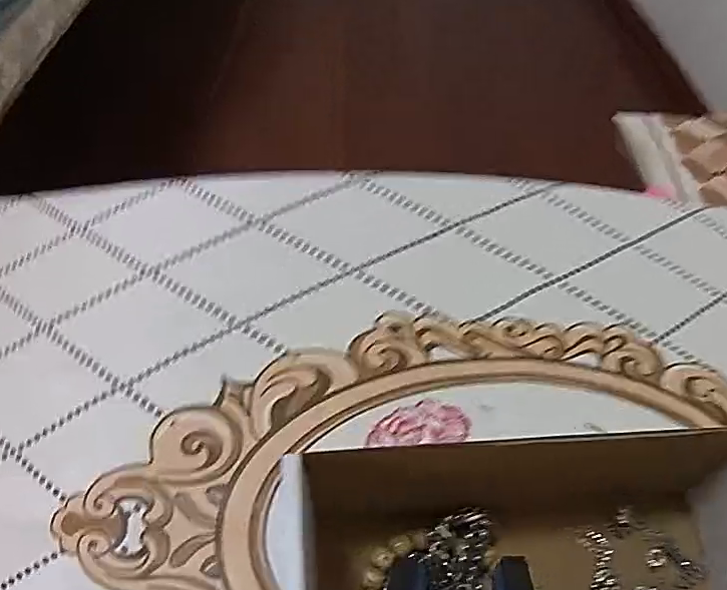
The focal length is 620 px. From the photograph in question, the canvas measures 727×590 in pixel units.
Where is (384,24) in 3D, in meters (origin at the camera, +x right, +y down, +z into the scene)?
(0.030, -0.650, 1.374)

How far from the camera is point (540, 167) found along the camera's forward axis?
1080 mm

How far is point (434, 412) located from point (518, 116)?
102.8 centimetres

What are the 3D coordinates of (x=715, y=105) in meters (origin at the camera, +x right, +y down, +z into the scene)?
(0.712, -0.435, 1.107)

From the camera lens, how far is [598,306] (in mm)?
311

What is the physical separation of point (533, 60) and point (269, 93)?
23.66 inches

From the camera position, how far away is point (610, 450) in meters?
0.196

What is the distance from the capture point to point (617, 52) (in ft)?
4.585

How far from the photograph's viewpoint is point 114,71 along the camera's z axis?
4.046 ft

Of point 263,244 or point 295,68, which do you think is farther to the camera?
point 295,68

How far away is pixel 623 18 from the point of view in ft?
4.878

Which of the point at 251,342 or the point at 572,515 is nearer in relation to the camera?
the point at 572,515

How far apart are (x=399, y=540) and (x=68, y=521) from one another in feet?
0.477

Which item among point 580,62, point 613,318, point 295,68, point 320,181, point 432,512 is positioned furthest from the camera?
point 580,62

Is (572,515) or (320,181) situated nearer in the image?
(572,515)

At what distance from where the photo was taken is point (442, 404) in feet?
0.897

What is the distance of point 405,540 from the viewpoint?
0.743ft

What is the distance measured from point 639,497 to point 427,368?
0.372 ft

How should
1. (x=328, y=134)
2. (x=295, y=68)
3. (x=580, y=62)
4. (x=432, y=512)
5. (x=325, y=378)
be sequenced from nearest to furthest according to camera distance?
1. (x=432, y=512)
2. (x=325, y=378)
3. (x=328, y=134)
4. (x=295, y=68)
5. (x=580, y=62)

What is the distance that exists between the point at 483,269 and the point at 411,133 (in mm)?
841

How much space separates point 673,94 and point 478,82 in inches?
18.31

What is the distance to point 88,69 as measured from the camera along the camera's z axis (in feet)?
4.082

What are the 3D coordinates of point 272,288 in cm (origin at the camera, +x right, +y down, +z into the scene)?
(-4.6, -0.4, 31.0)
